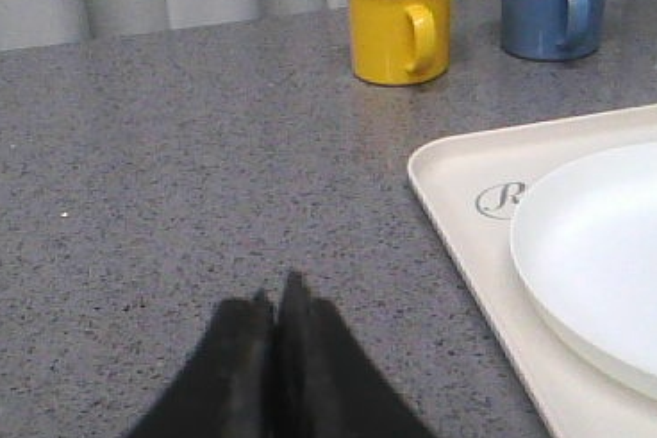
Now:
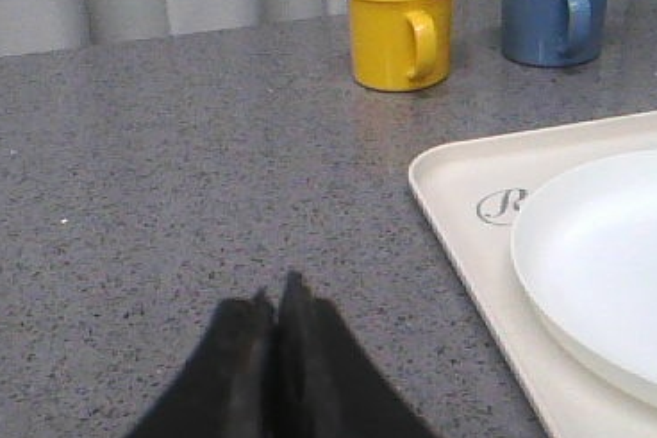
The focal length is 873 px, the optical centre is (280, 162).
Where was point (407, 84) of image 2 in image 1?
[407, 78]
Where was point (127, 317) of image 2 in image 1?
[128, 310]
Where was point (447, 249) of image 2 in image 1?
[446, 242]
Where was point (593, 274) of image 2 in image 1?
[592, 267]
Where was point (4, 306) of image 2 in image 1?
[5, 299]
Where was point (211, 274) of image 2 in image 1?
[211, 267]
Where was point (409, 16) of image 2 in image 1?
[409, 10]
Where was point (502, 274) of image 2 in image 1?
[501, 267]
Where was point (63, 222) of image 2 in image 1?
[63, 216]
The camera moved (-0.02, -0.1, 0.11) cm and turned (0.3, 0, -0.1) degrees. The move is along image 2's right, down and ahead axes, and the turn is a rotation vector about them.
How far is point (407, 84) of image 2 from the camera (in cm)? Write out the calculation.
Match in image 1: (407, 78)
Lens distortion: small
Corrected for the turn = (407, 78) rotated by (-0.3, 0, 0.1) degrees = (407, 83)
Disparity in y = 83 - 84 = -1 px, too small to triangulate
Depth ≈ 59.2 cm
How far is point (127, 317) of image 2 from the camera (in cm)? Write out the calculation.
Match in image 1: (128, 310)
Lens distortion: small
Corrected for the turn = (128, 310) rotated by (-0.3, 0, 0.1) degrees = (128, 314)
Disparity in y = 314 - 317 = -3 px, too small to triangulate
Depth ≈ 40.0 cm
